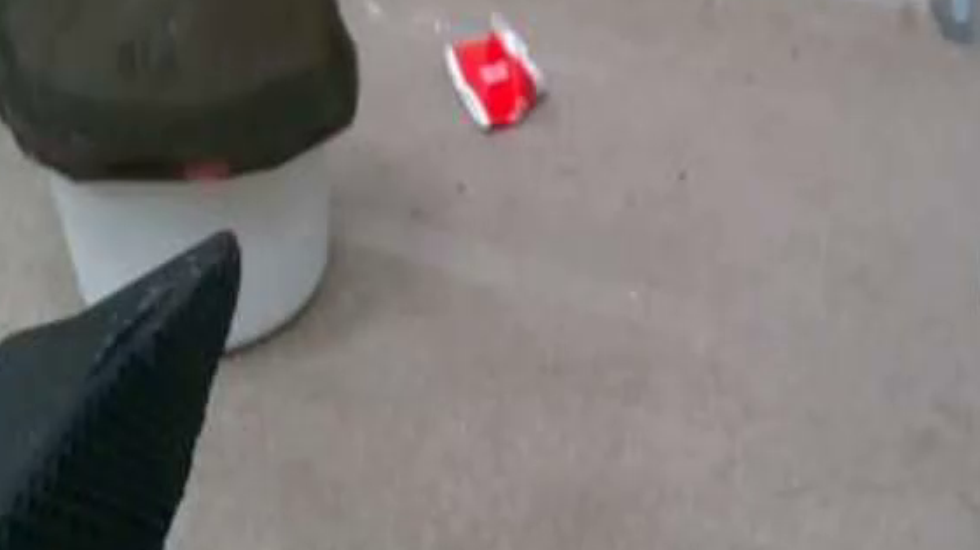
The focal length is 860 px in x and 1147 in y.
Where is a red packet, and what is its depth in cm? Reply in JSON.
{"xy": [493, 74], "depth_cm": 100.3}
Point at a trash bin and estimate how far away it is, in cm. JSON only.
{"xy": [161, 58], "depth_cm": 53.7}
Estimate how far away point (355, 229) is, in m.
0.792
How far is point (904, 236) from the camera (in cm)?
85.3
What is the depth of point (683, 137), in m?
0.981
